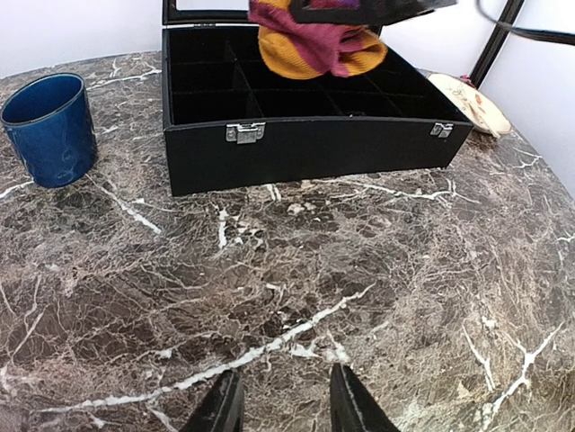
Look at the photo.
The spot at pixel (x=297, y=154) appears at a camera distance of 0.276 metres.
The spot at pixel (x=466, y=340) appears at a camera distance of 0.227 metres.
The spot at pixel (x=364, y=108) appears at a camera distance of 0.374 metres.
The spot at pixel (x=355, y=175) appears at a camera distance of 0.330 metres.
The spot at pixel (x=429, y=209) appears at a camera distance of 0.320 metres.
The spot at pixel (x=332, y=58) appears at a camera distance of 0.183 metres.
